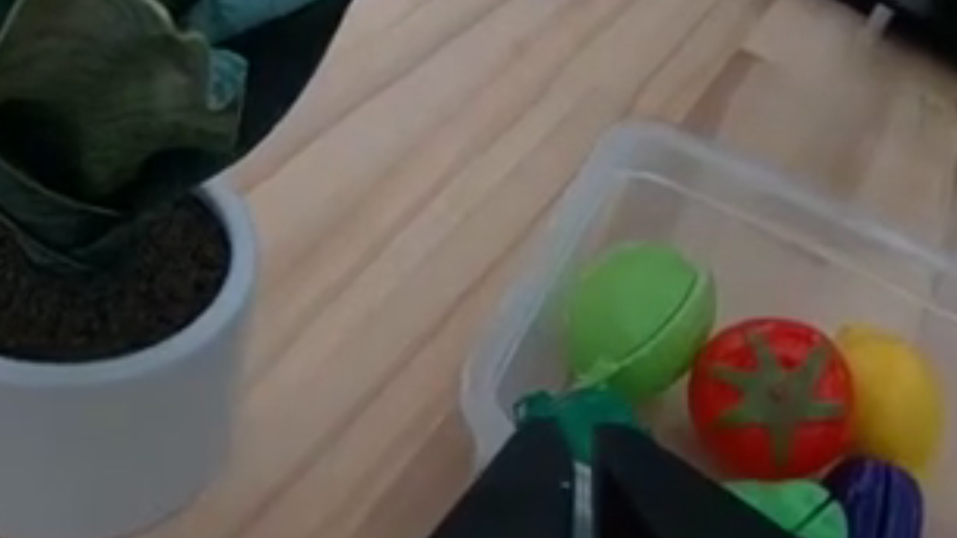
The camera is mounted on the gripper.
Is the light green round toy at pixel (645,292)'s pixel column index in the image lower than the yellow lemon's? yes
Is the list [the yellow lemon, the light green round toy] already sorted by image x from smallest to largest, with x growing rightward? no
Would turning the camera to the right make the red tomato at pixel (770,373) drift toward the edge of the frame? no
